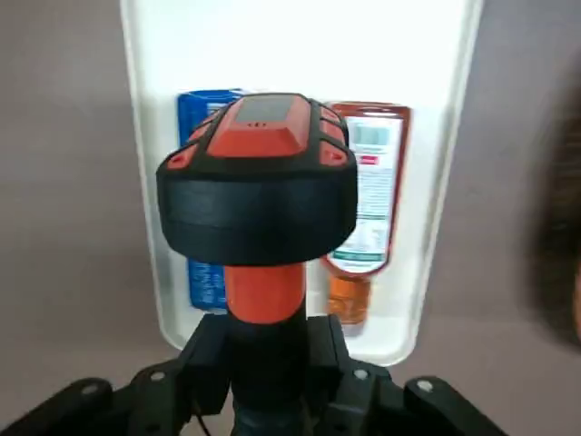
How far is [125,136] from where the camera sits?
0.310 m

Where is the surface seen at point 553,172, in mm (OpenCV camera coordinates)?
(219, -42, 293)

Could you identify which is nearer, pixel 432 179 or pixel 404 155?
pixel 404 155

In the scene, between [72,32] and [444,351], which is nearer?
[72,32]

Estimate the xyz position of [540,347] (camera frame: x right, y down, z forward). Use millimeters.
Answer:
(253, 129, 356)

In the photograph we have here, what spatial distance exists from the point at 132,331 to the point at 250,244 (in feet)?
1.200

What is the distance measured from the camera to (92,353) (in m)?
0.404

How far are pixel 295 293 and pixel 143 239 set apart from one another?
27.8 centimetres

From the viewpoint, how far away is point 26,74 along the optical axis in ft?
0.975

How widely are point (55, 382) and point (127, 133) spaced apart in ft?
1.086

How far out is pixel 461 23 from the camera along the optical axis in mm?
259

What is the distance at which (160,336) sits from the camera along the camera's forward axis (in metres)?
0.387

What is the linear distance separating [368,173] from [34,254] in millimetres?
349

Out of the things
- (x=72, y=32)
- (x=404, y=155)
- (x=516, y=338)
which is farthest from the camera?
(x=516, y=338)

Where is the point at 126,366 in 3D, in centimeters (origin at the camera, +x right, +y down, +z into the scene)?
(-19.4, 16.9, 40.7)

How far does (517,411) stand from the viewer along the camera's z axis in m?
0.387

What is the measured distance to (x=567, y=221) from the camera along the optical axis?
1.007 feet

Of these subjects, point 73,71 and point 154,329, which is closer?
point 73,71

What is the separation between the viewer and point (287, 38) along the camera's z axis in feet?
0.892

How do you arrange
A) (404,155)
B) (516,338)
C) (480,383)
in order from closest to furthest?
(404,155)
(516,338)
(480,383)

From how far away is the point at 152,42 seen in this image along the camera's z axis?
0.280m

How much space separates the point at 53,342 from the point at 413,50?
0.478m

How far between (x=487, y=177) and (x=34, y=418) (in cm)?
32.4
